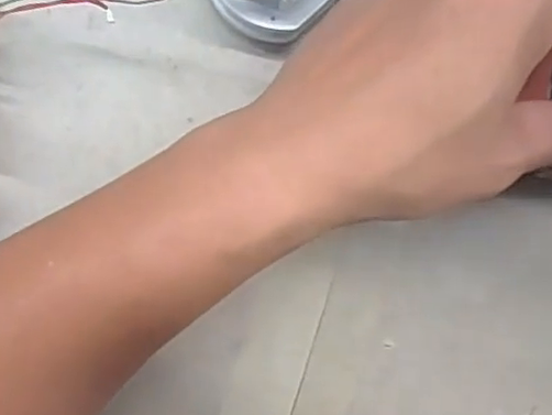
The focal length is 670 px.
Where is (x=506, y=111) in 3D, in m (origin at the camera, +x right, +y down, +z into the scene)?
(0.067, -0.028, 0.225)

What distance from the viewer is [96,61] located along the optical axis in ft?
1.01

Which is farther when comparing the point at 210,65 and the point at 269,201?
the point at 210,65

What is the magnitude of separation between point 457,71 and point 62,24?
0.18 m

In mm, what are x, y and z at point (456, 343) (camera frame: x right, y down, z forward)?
(79, 62, 322)

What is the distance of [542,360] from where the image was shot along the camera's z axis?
1.070 feet

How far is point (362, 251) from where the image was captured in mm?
320

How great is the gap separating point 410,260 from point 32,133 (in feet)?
0.60

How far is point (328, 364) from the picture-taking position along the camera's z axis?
0.32 m

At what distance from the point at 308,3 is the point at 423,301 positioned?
5.52 inches

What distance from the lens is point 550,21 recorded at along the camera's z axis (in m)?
0.22

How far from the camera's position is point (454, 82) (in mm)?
215

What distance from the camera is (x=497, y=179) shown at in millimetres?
238

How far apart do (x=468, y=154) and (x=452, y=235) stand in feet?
0.34

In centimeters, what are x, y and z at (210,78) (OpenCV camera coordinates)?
(-3.1, -5.9, 31.3)

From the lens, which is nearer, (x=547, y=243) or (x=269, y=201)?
(x=269, y=201)

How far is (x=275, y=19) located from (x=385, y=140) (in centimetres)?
10.4

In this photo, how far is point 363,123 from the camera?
21.5 cm

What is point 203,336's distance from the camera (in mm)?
310
